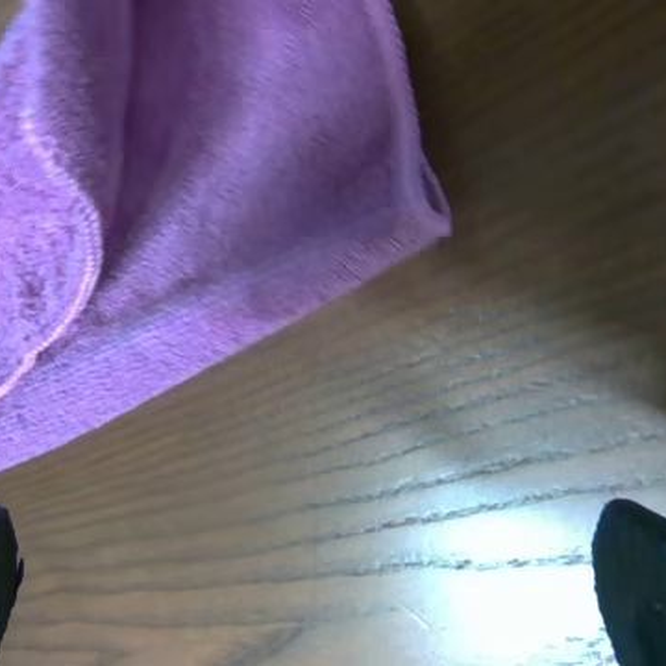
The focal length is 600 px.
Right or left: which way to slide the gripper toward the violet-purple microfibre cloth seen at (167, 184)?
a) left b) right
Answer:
a
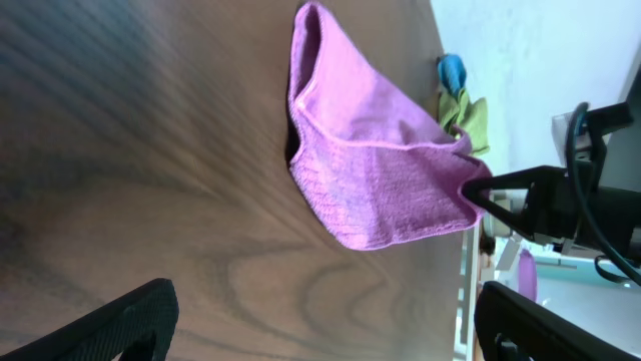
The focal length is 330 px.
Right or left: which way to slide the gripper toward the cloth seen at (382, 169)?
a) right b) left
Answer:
a
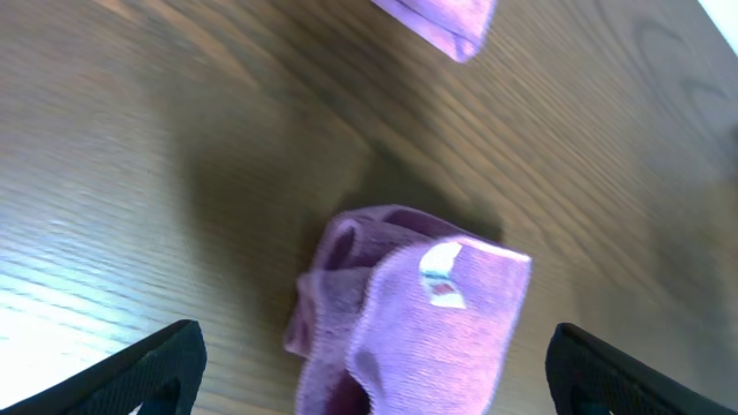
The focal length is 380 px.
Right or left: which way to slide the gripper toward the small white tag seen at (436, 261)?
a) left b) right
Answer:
b
